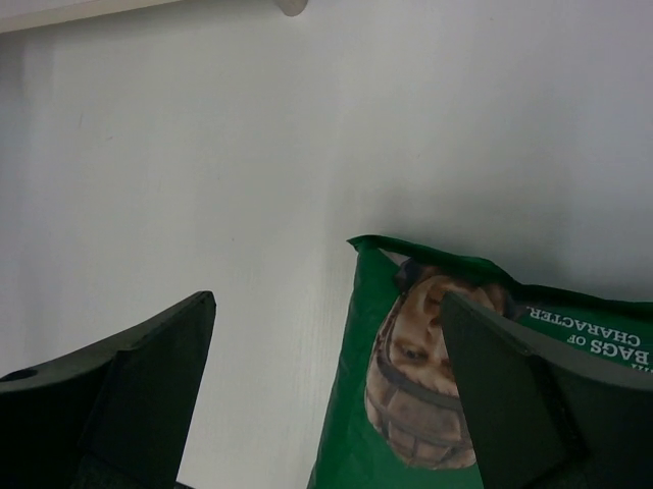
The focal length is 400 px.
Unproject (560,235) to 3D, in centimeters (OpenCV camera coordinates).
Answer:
(14.1, -0.8, 24.3)

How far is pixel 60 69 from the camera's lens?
1.328 feet

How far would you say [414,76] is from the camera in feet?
0.91

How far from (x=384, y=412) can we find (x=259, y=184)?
0.631 ft

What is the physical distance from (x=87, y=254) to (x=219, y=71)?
21.6 cm

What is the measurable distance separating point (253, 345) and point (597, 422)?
278mm

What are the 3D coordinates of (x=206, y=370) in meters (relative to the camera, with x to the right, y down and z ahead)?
(-0.103, 0.101, 0.331)

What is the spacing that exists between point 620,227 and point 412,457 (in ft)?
0.59

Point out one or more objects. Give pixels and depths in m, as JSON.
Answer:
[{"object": "dark green REAL bag", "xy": [408, 408], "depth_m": 0.215}]

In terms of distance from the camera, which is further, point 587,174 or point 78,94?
point 78,94

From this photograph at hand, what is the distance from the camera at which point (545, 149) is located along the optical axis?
24.7cm

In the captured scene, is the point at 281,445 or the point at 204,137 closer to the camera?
the point at 281,445

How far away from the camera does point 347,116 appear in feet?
0.96

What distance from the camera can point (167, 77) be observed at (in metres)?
0.35

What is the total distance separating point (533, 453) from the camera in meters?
0.08

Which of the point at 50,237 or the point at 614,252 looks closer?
the point at 614,252

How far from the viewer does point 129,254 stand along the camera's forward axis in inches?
14.38

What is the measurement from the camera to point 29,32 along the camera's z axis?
0.42 meters
